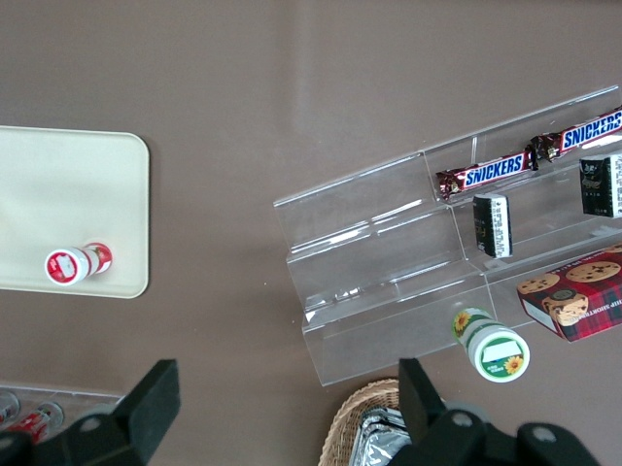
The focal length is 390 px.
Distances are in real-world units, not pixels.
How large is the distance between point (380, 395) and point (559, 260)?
324mm

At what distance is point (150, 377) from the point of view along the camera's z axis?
0.126 meters

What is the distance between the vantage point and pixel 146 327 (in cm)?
62.0

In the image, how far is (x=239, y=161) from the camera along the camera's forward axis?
1.881 ft

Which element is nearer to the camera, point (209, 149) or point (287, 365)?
point (209, 149)

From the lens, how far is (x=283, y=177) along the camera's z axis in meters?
0.572

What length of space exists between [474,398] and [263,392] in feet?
1.100

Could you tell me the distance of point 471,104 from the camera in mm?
547

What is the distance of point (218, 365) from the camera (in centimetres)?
62.3

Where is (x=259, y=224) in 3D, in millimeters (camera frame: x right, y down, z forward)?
(-86, -8, 585)

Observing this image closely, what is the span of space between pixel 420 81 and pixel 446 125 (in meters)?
0.073

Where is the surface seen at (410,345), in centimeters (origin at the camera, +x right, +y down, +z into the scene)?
(11.9, 14.7, 49.1)

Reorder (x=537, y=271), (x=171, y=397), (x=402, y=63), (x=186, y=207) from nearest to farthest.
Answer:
(x=171, y=397) → (x=537, y=271) → (x=402, y=63) → (x=186, y=207)

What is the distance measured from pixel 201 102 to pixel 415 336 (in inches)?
17.37

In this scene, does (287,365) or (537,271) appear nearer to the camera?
(537,271)

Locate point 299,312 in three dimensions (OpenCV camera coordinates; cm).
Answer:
(-2.7, 12.9, 60.5)

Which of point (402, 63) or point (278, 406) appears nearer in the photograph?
point (402, 63)

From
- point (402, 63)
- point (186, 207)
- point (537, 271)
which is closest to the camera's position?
point (537, 271)

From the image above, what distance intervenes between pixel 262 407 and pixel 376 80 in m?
0.536

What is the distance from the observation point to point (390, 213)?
0.569 meters

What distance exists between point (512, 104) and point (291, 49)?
1.052ft

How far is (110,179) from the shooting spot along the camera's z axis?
0.588 metres

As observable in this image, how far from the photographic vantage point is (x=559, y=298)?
1.260 feet
